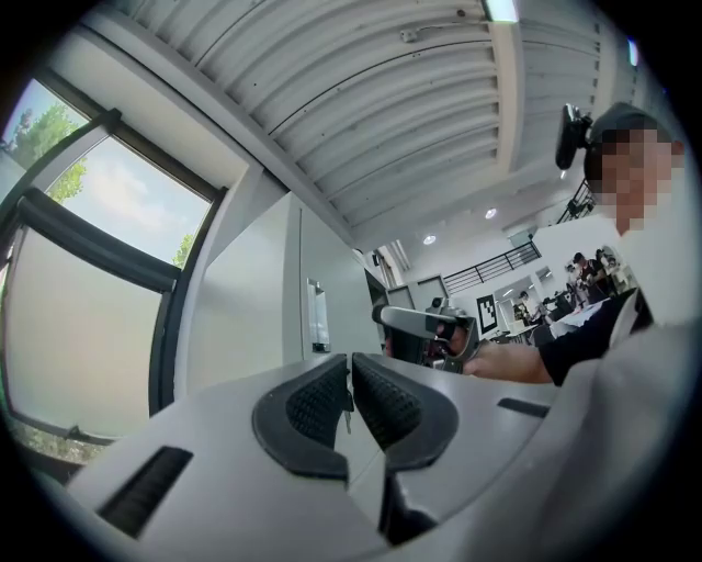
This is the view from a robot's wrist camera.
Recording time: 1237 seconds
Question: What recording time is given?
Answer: The recording time given is 1237 seconds.

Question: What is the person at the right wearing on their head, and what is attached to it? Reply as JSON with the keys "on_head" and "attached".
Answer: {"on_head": "dark cap", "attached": "black device"}

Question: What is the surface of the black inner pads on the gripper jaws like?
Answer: The inner pads have a textured surface with a fine, repeating grid-like pattern.

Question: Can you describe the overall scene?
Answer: This is a fisheye view inside a bright, high-ceilinged room with white walls, a large window on the left and a pale cabinet near it. Gripper jaws are in the foreground, and a person on the right reaches forward with a hand on a device. Other people and equipment can be seen in the background.

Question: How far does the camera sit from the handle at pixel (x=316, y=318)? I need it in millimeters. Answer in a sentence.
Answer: The range from the camera to the handle at pixel (x=316, y=318) is 227 mm.

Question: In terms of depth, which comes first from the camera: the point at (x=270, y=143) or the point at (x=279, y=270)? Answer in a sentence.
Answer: From the camera's viewpoint, the closer of the point at (x=270, y=143) and the point at (x=279, y=270) is the point at (x=279, y=270).

